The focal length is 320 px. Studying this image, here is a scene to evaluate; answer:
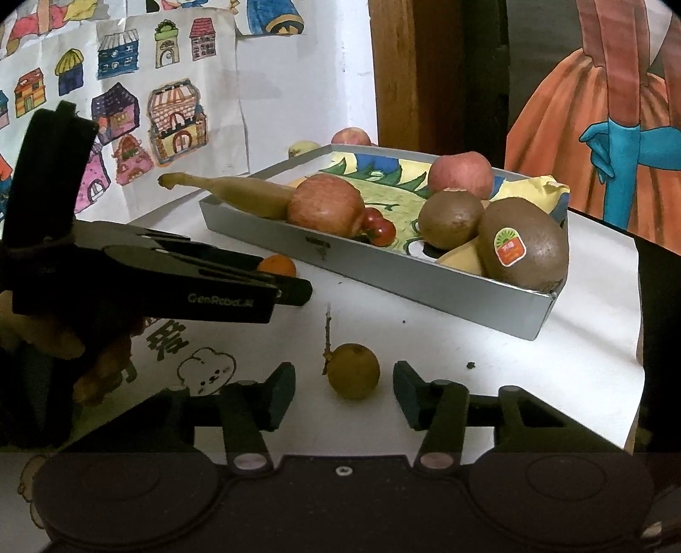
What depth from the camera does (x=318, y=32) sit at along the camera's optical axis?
0.395 m

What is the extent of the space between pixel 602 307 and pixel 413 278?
164 millimetres

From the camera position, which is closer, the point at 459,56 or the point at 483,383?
the point at 483,383

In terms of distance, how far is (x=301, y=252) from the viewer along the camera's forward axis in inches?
10.11

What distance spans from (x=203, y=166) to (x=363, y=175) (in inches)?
8.77

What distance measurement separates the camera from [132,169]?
0.289 metres

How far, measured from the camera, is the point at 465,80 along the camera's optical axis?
521mm

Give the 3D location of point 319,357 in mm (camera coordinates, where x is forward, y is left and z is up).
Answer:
(188, 15, -38)

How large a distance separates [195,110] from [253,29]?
153 mm

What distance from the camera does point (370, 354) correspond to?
0.525 ft

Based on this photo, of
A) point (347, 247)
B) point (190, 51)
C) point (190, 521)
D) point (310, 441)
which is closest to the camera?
point (190, 521)

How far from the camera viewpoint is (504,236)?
6.35 inches

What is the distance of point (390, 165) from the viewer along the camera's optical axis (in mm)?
430

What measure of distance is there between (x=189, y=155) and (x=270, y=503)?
0.411m

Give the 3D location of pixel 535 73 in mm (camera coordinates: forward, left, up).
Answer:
(422, -372, 430)

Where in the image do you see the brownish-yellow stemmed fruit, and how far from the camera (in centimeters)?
(353, 371), 15.5 centimeters

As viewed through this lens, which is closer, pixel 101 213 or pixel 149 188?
pixel 101 213

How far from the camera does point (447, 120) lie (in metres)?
0.524
